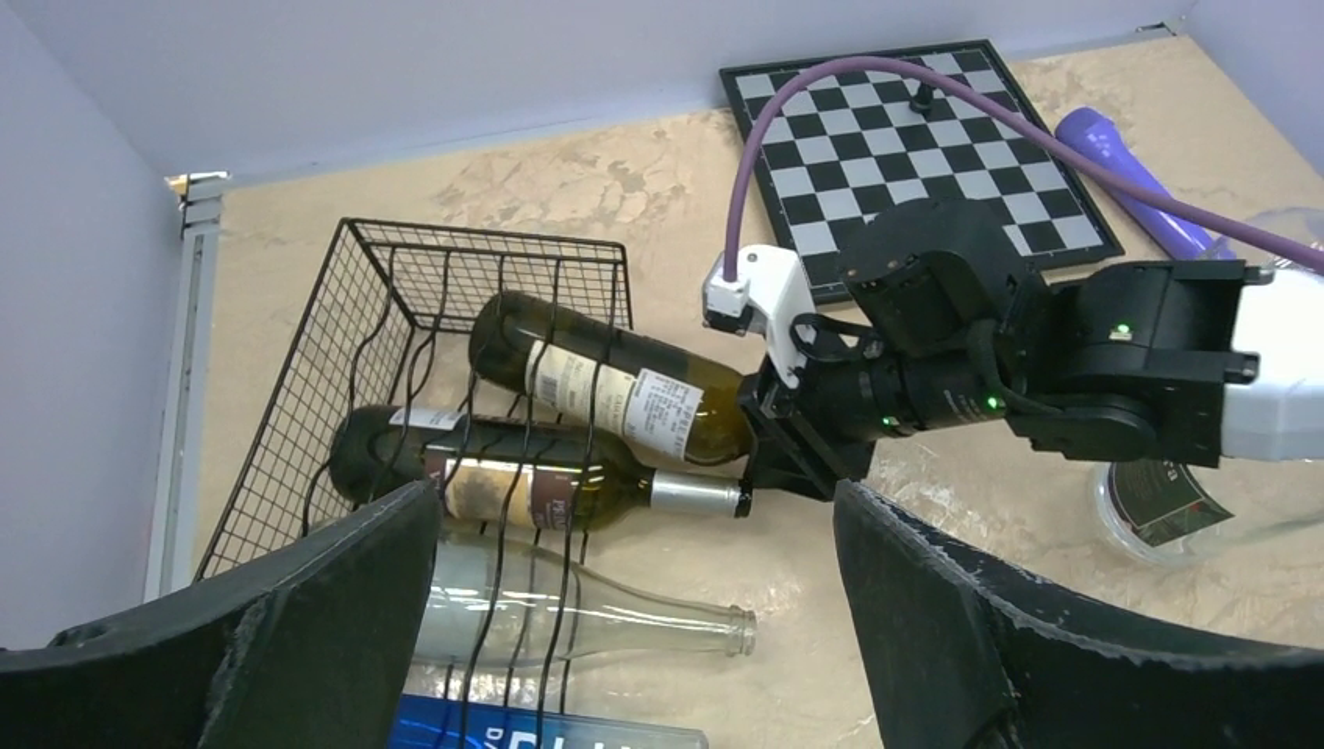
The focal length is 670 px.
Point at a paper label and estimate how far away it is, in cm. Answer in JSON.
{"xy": [664, 398], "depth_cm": 44.7}
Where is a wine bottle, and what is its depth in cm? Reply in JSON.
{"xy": [619, 617], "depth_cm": 44.0}
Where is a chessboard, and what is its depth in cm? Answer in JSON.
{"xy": [862, 155], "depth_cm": 67.2}
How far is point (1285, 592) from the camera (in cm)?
49.8
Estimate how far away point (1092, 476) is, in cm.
53.0
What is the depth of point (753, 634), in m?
0.438
